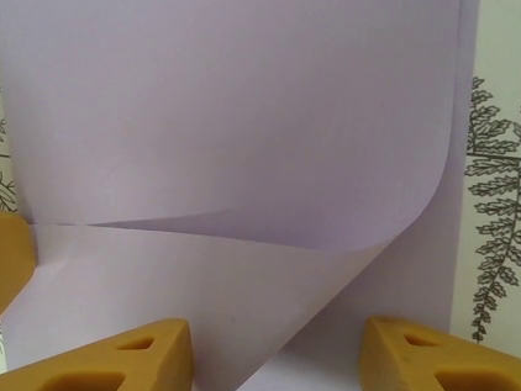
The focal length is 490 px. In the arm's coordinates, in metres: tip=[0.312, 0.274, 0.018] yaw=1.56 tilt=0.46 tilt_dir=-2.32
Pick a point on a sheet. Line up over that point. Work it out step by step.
Sheet: at (226, 56)
Spot straight below the gripper: (287, 330)
Offset right in the picture ≈ -0.012 m
Offset up in the picture ≈ 0.055 m
Picture right, in the arm's axes = (cos(yaw), sin(yaw)) = (cos(1.56), sin(1.56)) = (0.011, 1.000)
Picture up, in the arm's axes = (-sin(yaw), cos(yaw)) = (-1.000, 0.011)
Move = offset right × picture right + offset up × picture up = -0.012 × (0.011, 1.000) + 0.055 × (-1.000, 0.011) = (-0.055, -0.011) m
Target = tip + move = (0.312, 0.274) + (-0.055, -0.011) = (0.257, 0.263) m
Length of the move = √((-0.055)² + (-0.011)²) = 0.056 m
Lined up to begin with (within 0.02 m)? 0.056 ≥ 0.02, so no
